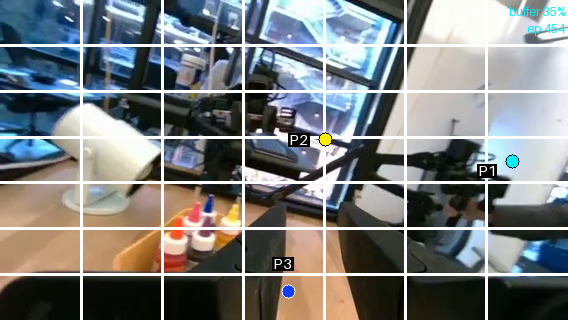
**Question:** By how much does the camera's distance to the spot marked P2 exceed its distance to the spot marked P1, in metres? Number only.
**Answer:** 0.87

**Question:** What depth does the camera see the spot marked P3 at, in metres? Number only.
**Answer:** 0.46

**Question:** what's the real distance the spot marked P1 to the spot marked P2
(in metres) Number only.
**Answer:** 1.86

